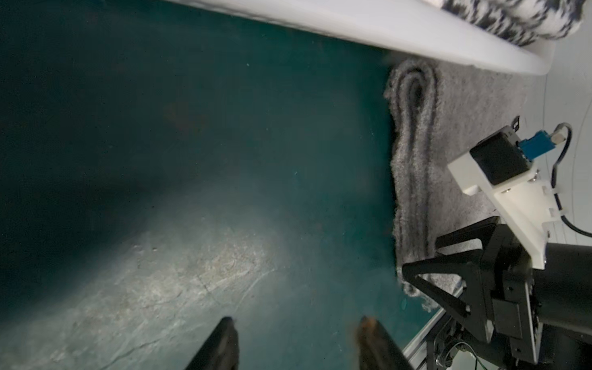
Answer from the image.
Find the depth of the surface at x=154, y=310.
13.5 centimetres.

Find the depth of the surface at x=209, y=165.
14.5 centimetres.

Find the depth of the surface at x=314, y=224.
19.8 centimetres.

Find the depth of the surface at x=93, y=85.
11.2 centimetres.

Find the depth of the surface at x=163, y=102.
12.9 centimetres.

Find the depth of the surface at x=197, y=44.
13.5 centimetres.

